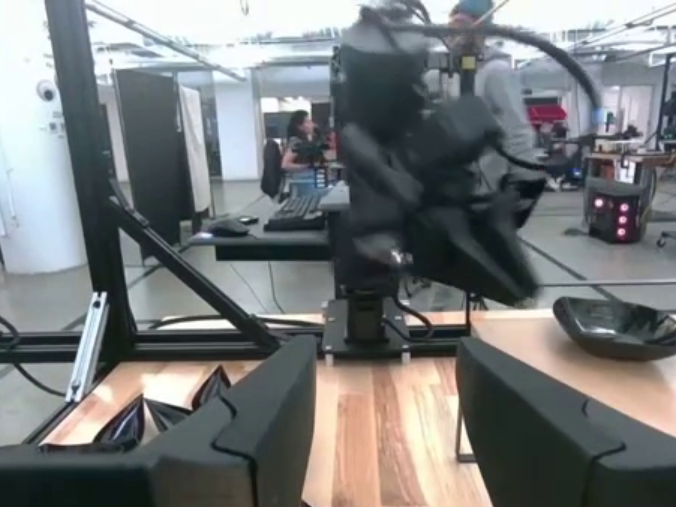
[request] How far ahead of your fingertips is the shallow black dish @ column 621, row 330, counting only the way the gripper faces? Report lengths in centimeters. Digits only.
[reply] 25.3
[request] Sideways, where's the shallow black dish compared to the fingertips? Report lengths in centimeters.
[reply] 21.5 to the right
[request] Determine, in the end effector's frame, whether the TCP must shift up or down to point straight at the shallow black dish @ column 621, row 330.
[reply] down
